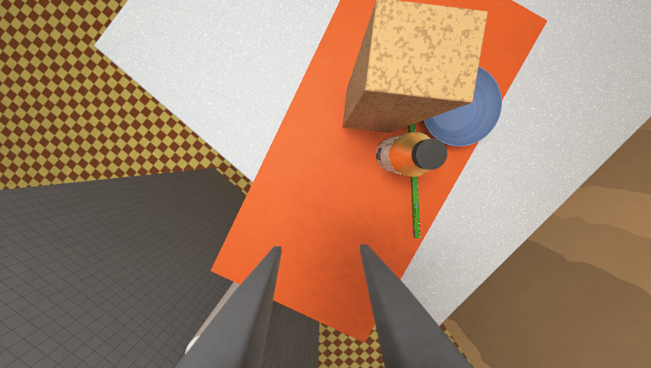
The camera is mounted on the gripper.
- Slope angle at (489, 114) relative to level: 48°
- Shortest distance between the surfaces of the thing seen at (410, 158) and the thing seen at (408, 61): 0.9 cm
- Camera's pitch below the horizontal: 84°
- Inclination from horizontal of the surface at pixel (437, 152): 0°
